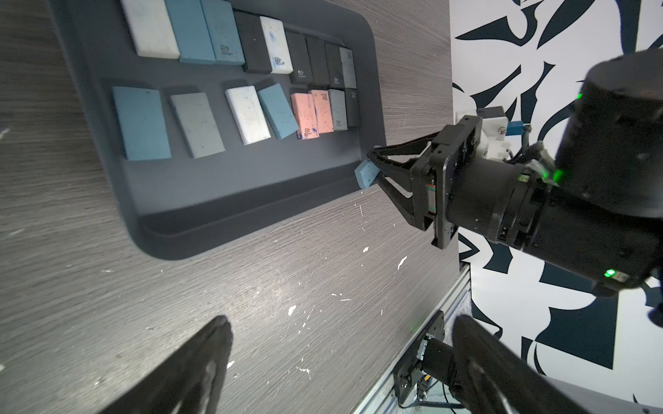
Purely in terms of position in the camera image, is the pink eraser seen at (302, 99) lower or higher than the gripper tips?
higher
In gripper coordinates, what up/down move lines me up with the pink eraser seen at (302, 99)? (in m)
up 0.065 m
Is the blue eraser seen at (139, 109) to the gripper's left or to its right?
left
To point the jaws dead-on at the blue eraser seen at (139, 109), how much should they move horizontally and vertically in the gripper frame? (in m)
left 0.139 m, then up 0.067 m
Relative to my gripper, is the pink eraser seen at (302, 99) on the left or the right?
left
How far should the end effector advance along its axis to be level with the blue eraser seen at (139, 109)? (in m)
0.109 m
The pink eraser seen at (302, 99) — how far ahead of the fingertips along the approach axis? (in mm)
204 mm
